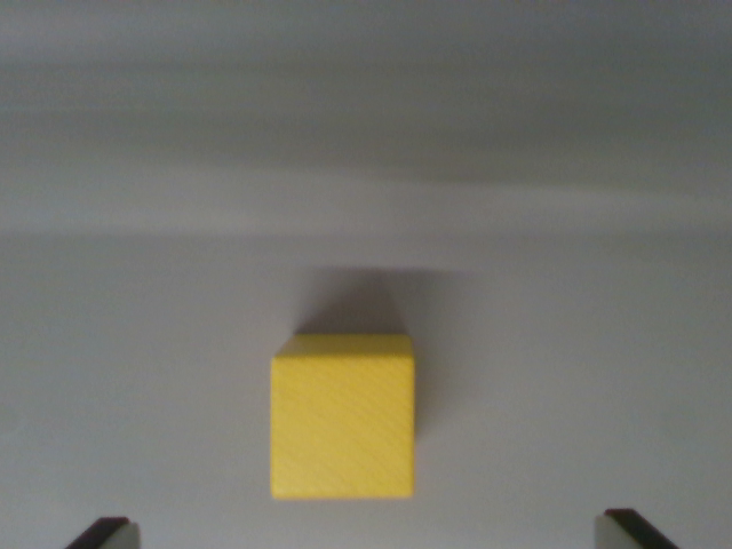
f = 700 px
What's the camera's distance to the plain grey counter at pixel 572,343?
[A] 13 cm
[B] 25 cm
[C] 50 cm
[B] 25 cm
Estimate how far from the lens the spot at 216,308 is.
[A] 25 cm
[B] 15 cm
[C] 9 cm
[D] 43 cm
[A] 25 cm
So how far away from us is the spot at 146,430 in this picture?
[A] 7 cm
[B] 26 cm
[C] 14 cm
[B] 26 cm
